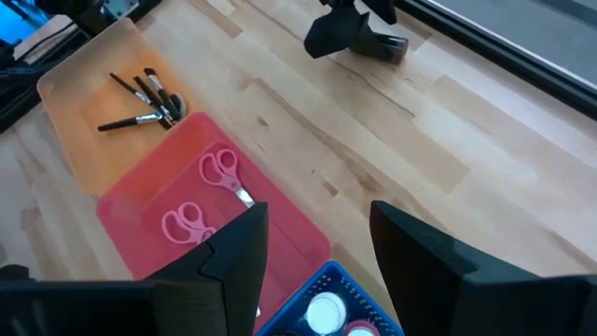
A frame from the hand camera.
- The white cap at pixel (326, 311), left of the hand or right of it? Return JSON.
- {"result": "right"}
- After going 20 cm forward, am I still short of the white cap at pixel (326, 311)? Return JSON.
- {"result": false}
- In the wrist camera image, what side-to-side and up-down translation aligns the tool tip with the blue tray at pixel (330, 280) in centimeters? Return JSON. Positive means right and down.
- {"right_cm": 2.2, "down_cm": 15.5}
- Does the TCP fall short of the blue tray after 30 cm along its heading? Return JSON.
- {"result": false}
